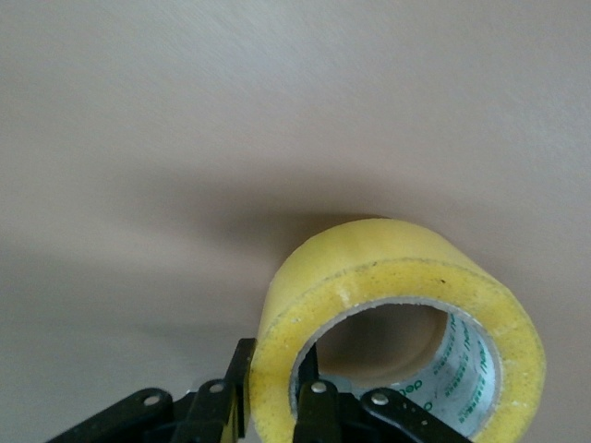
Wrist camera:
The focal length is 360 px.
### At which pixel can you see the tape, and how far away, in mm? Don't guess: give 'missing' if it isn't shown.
(396, 255), 116 millimeters

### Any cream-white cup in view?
no

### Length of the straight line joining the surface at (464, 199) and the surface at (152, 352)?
169 millimeters

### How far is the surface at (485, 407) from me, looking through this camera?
137 millimeters

